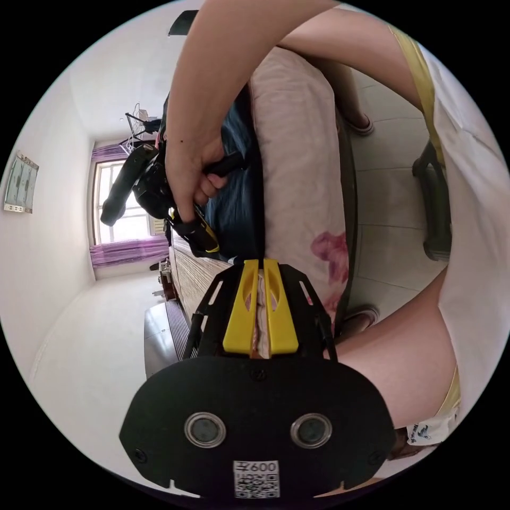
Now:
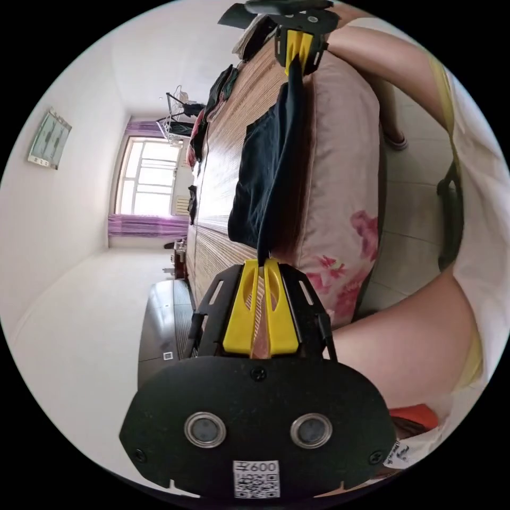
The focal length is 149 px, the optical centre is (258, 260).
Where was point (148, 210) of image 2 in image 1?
[127, 234]
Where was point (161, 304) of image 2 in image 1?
[159, 329]
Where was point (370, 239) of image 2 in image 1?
[339, 260]
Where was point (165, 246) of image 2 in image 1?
[151, 268]
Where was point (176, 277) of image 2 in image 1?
[167, 298]
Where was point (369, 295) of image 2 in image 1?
[356, 289]
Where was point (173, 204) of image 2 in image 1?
[151, 224]
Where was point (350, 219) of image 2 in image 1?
[311, 247]
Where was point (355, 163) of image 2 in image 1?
[309, 178]
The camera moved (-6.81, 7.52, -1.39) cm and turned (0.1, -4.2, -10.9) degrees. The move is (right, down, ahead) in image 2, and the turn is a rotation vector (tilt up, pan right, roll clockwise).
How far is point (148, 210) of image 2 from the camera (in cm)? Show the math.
Match in image 1: (127, 234)
Lens distortion: too large to triangulate
Depth by eye ≈ 361.1 cm
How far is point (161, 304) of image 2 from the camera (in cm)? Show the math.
Match in image 1: (159, 329)
Lens distortion: too large to triangulate
Depth by eye ≈ 170.6 cm
